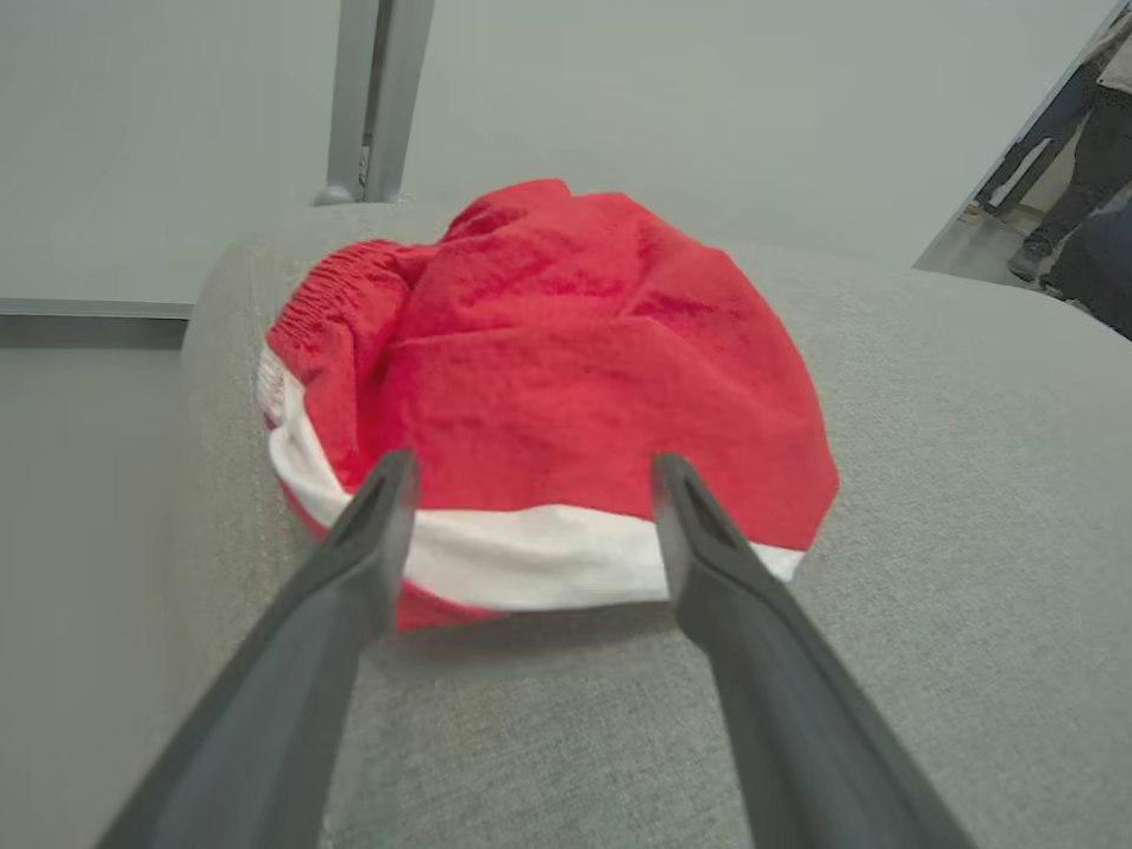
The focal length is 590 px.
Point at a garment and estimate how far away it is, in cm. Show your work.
Pixel: (545, 347)
Endpoints: (270, 449), (798, 355)
Size in pixels = sqrt((798 - 270)**2 + (449 - 355)**2) = 536 px
Actual size ~ 17.0 cm
Distance = focal length * actual size / size in pixels = 590 * 17.0 / 536 = 18.7 cm
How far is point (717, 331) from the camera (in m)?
0.191
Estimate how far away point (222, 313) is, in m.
0.327
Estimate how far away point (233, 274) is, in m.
0.345
